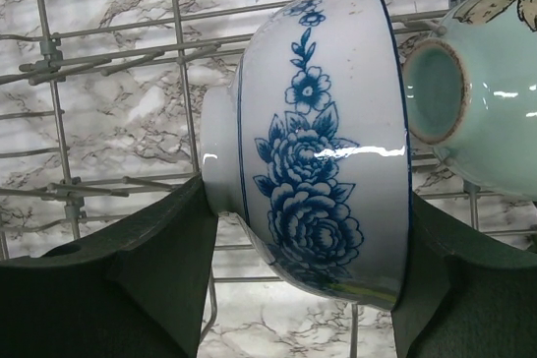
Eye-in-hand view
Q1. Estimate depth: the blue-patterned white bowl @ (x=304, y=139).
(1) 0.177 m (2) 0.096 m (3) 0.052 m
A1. 2

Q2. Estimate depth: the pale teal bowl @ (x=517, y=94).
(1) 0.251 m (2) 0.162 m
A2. 2

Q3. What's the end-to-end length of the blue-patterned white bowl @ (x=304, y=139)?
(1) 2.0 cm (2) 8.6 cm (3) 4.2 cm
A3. 2

